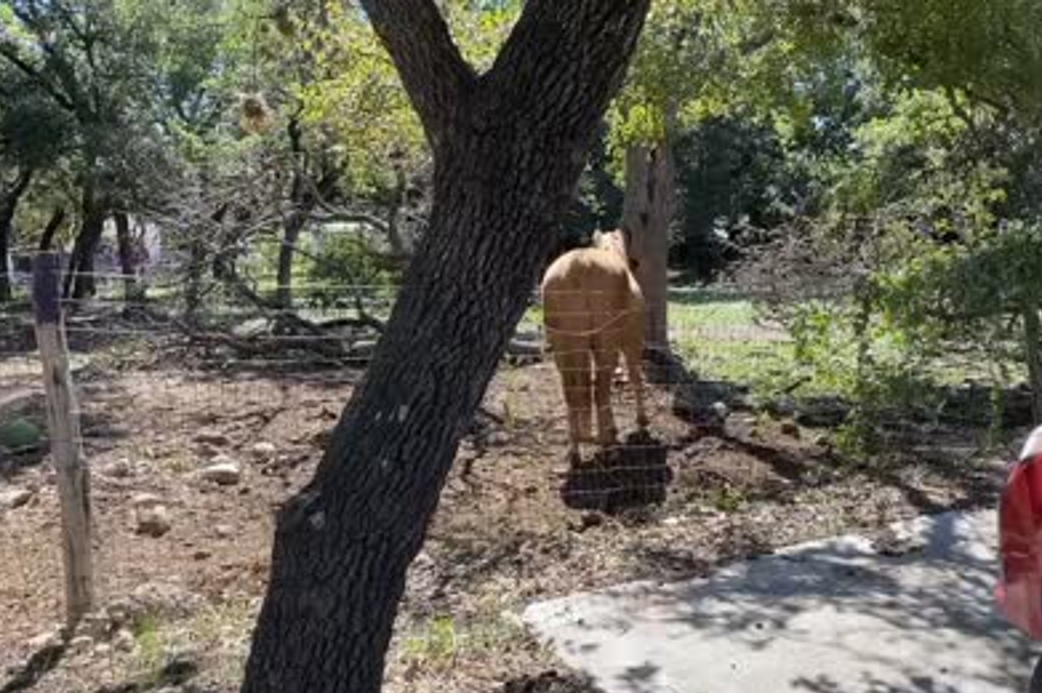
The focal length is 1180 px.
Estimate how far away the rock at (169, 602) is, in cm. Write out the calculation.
Opposite edges: (128, 597), (200, 603)
Actual span ≈ 31.7 cm
Apparent span = √((200 − 128)² + (603 − 597)²) = 72 px
Depth = focal length × actual span ÷ apparent span = 1180 × 31.7 ÷ 72 = 519.5 cm
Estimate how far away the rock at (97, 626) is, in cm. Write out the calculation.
Opposite edges: (74, 628), (119, 628)
Actual span ≈ 18.9 cm
Apparent span = 119 − 74 = 45 px
Depth = focal length × actual span ÷ apparent span = 1180 × 18.9 ÷ 45 = 495.6 cm
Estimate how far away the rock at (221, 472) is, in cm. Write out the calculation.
Opposite edges: (199, 473), (242, 473)
Actual span ≈ 26.4 cm
Apparent span = 242 − 199 = 43 px
Depth = focal length × actual span ÷ apparent span = 1180 × 26.4 ÷ 43 = 724.5 cm
